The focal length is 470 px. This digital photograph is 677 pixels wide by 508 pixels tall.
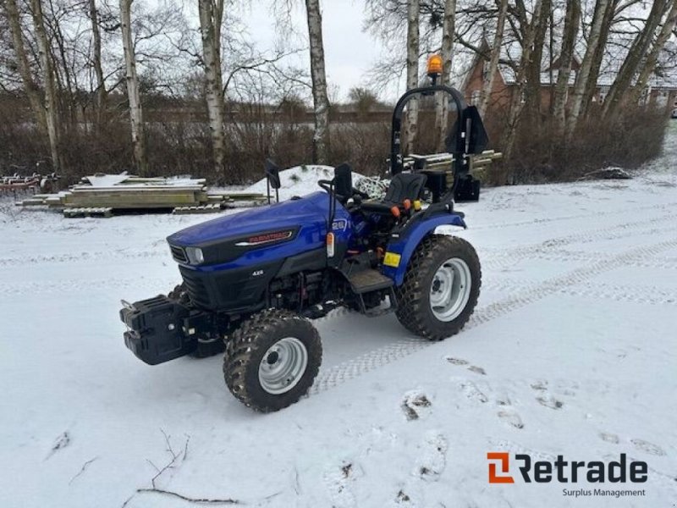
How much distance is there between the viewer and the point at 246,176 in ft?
36.1

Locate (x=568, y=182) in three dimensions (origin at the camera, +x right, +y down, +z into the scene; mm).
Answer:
(5884, -1831, 12016)

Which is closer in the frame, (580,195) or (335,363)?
(335,363)

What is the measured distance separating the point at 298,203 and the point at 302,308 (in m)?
0.69

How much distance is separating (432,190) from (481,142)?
546mm

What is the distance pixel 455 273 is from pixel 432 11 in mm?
13320

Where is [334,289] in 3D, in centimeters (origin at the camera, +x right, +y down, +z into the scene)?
(-3, 25, 328)

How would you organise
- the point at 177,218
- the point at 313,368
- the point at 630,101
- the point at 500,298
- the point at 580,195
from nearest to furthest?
the point at 313,368
the point at 500,298
the point at 177,218
the point at 580,195
the point at 630,101

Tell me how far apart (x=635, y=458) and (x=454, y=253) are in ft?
5.58

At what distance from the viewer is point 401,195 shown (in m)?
3.51

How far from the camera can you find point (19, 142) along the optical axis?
10.7 metres

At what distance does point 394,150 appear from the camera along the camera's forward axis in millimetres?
3959

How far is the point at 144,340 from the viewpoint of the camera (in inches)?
106

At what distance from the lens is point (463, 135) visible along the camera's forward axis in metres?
3.35

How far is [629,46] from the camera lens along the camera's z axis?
18.4m

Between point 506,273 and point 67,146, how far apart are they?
32.1 feet

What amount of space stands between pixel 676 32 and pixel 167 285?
20.9 meters

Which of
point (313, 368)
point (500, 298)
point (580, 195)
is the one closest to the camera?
point (313, 368)

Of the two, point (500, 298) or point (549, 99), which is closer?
point (500, 298)

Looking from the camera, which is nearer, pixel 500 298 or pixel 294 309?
pixel 294 309

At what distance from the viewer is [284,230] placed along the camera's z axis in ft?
9.27

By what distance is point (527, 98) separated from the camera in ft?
47.4

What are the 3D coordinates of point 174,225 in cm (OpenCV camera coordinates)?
(-262, -45, 749)
